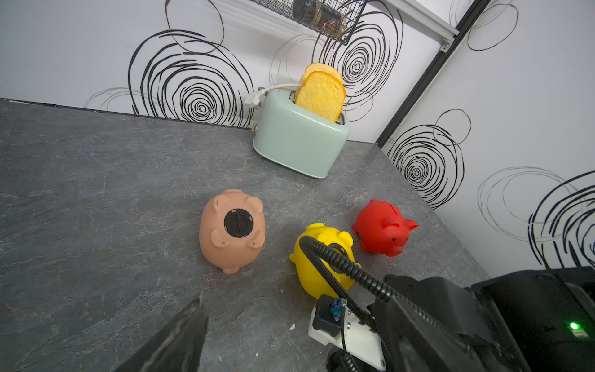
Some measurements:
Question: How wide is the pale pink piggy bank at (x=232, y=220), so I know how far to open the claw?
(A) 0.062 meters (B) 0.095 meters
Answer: (B) 0.095 meters

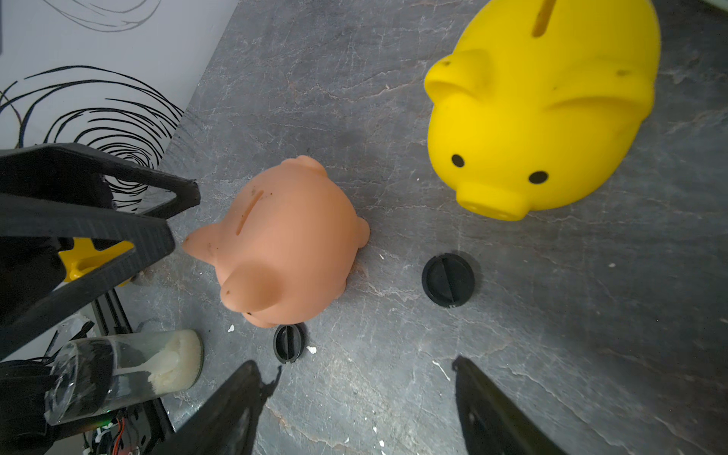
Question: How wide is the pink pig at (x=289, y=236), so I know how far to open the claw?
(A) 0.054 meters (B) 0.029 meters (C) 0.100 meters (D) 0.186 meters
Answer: (C) 0.100 meters

